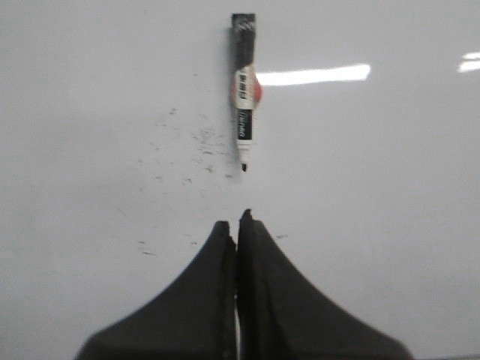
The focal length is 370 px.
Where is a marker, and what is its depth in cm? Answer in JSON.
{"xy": [242, 22], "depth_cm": 31.5}
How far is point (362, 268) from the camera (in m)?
0.39
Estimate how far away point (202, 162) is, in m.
0.36
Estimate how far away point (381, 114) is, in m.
0.36
